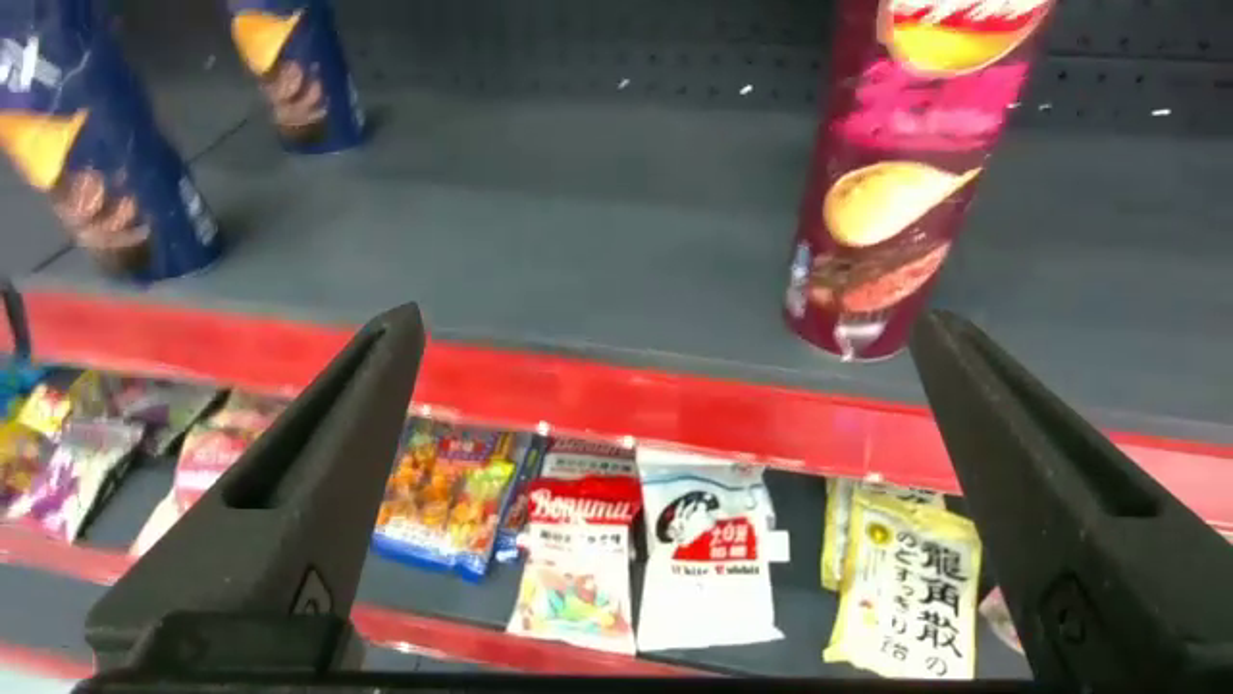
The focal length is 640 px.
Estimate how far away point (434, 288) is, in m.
0.350
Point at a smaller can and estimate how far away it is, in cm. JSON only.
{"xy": [284, 31], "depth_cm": 40.5}
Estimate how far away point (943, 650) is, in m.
0.585
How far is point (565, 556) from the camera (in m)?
0.652
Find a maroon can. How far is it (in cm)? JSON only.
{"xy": [931, 54], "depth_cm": 20.3}
